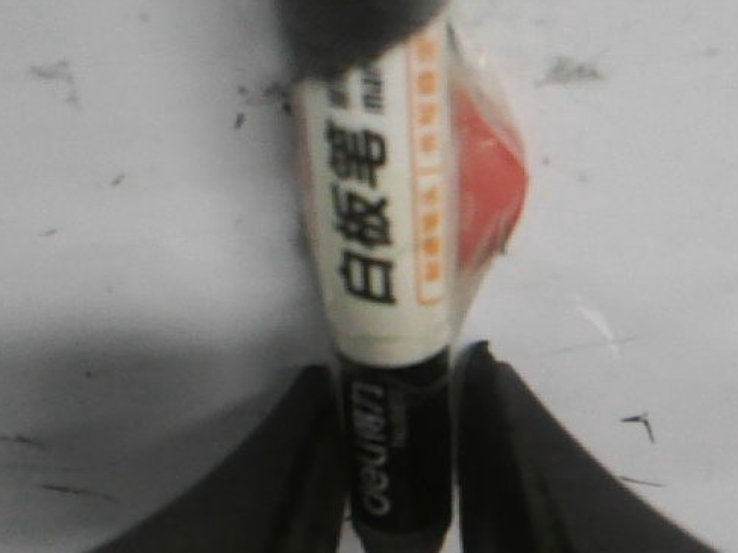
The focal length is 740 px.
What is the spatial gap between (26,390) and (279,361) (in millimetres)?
44

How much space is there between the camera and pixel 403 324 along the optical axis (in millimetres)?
87

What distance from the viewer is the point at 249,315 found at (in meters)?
0.118

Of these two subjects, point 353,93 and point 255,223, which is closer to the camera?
point 353,93

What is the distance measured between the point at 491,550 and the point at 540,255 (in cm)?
4.1

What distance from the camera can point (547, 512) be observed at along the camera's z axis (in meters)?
0.077

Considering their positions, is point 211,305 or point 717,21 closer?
point 717,21

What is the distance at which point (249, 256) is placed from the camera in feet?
0.367

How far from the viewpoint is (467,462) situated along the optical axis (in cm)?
10.9

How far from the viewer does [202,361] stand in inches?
4.84

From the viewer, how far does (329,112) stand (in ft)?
0.243

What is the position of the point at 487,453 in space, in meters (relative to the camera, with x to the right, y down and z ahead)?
(0.016, 0.024, 0.099)

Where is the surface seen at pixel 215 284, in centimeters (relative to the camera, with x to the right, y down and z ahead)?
(-2.3, 0.1, 11.5)

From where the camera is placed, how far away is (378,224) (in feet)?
0.261

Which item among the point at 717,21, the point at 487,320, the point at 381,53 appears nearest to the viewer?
the point at 381,53

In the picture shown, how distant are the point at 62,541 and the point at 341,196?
0.352 feet

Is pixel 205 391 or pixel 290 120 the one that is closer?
pixel 290 120

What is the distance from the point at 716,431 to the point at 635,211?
44 millimetres

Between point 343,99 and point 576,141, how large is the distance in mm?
41

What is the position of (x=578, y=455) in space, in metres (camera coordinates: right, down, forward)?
(0.025, 0.021, 0.089)

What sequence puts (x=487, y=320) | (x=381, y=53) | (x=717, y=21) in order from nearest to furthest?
1. (x=381, y=53)
2. (x=717, y=21)
3. (x=487, y=320)

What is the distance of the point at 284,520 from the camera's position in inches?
3.00
